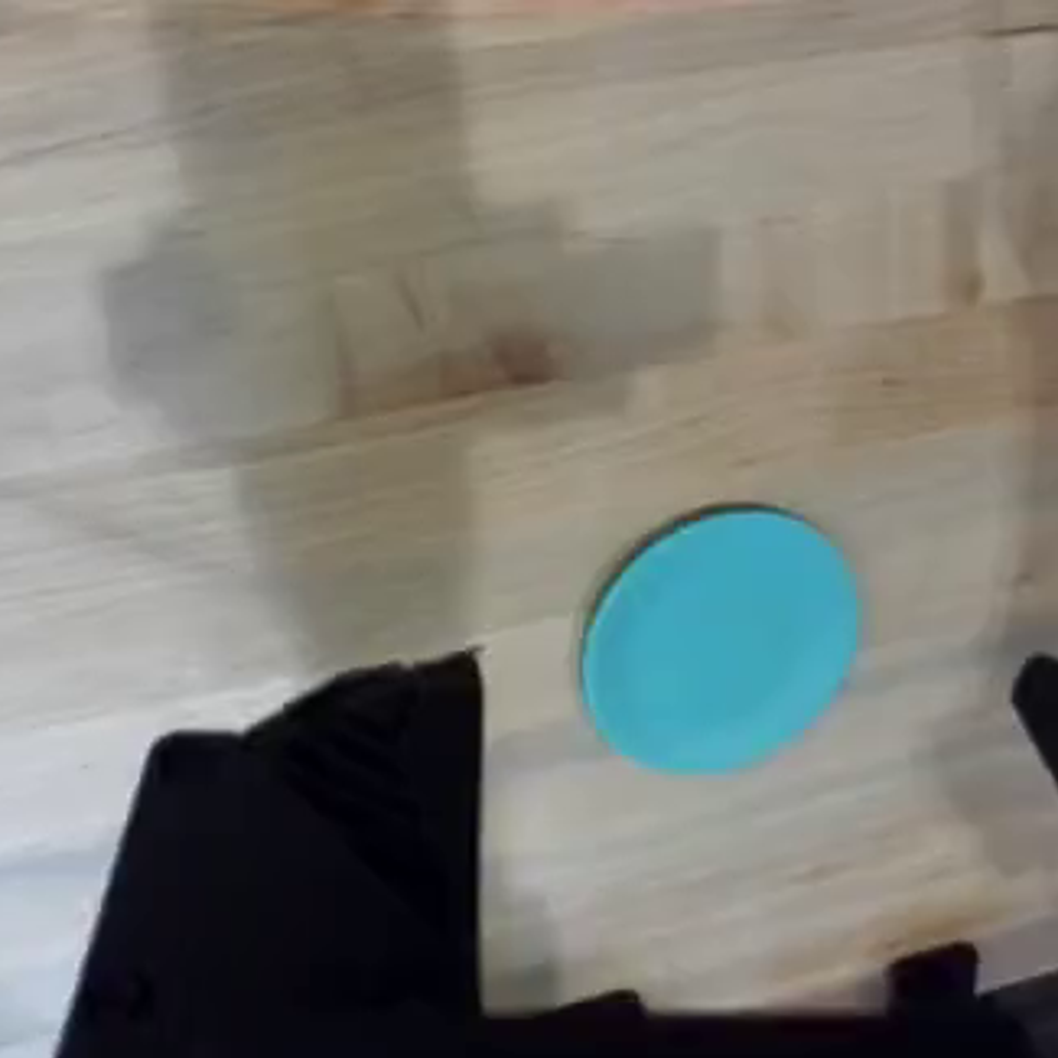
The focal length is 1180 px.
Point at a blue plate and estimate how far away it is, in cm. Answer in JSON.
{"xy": [727, 616], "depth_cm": 46.2}
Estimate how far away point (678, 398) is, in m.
0.422
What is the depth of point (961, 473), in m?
0.466
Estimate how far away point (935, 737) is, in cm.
52.3
